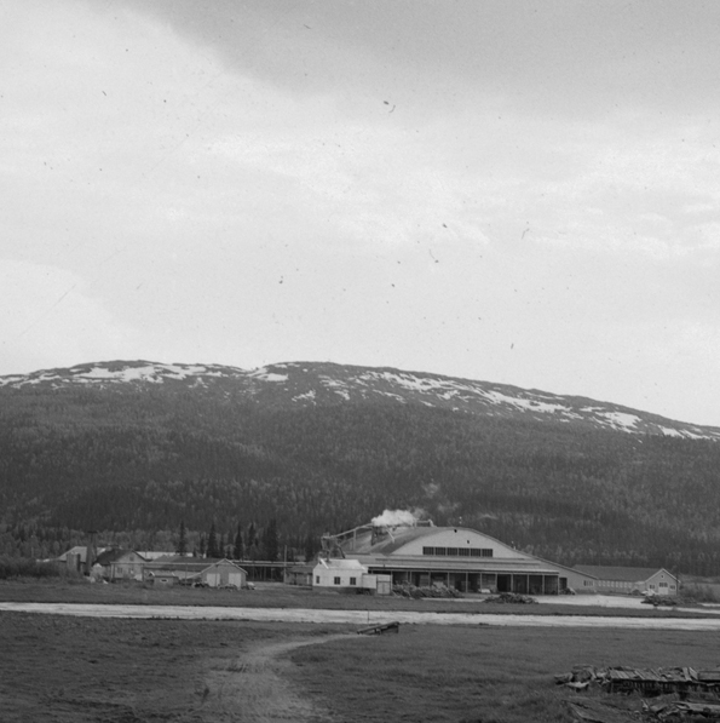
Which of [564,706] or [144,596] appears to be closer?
[564,706]

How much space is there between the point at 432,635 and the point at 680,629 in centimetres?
2086

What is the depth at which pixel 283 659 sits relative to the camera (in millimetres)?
35191

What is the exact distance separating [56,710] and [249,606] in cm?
4953

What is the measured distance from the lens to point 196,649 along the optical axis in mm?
36776

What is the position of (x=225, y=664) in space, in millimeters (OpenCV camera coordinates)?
(-4015, 9036, 32981)

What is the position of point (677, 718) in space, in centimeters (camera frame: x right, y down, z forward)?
(714, 806, 2524)

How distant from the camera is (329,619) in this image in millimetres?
59786

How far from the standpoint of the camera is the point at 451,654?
3952 centimetres

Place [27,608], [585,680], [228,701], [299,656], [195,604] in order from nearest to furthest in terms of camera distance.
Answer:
1. [228,701]
2. [585,680]
3. [299,656]
4. [27,608]
5. [195,604]

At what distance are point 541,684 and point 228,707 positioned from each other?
1052cm

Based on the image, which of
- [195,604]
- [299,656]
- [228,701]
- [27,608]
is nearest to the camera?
[228,701]

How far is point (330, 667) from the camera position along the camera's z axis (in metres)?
33.3

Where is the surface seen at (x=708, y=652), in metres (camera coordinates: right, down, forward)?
(14.09, 11.78, 45.30)

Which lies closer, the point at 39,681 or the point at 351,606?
the point at 39,681

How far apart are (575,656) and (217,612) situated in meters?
26.4

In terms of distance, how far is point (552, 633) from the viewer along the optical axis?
5549 cm

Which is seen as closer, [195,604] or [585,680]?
[585,680]

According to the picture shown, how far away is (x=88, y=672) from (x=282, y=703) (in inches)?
240

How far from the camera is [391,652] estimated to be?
39.4m

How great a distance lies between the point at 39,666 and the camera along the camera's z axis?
28.9 meters

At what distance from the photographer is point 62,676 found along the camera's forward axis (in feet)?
90.3

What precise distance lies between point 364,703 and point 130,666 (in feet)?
25.2
